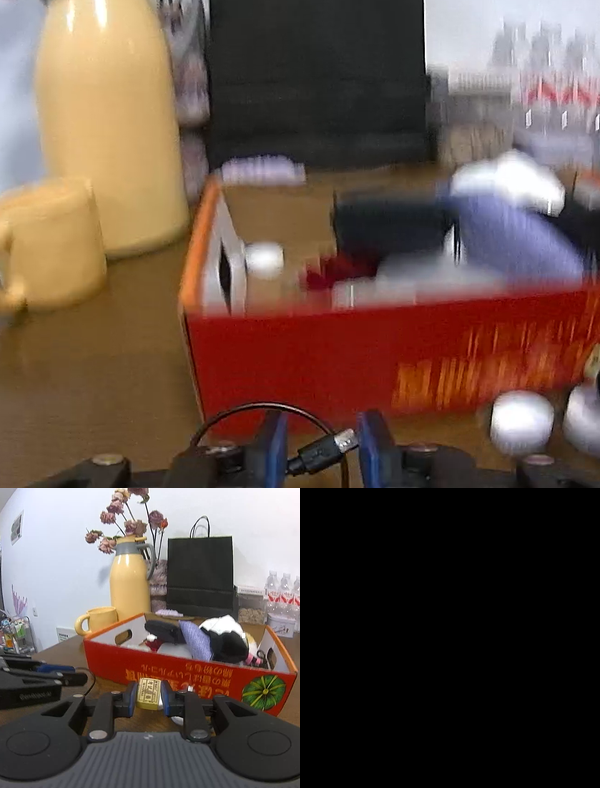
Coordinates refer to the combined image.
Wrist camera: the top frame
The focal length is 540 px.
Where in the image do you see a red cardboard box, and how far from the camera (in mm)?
(465, 354), 226 mm

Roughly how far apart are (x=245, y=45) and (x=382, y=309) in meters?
0.475

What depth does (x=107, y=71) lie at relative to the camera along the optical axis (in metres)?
0.434

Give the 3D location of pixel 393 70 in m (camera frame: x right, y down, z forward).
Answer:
(0.109, -0.209, 0.609)

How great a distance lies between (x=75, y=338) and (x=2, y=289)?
3.74 inches

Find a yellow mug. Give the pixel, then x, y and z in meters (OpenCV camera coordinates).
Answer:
(43,253), at (-0.197, 0.004, 0.375)

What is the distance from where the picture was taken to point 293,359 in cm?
21.9

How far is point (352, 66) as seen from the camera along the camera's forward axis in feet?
1.994

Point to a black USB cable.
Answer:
[321, 451]

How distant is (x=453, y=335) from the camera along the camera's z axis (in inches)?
8.70

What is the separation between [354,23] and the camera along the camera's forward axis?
591mm

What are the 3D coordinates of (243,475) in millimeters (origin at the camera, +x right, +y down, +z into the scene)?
(-12, 46, 99)

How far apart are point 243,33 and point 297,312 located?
476 millimetres

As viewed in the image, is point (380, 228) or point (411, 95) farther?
point (411, 95)

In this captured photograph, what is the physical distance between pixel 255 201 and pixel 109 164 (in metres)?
0.145

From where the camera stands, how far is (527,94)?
690 millimetres

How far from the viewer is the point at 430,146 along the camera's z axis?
65.7 centimetres

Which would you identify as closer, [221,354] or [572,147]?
[221,354]

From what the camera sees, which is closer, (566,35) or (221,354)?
(221,354)

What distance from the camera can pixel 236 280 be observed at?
36.4cm
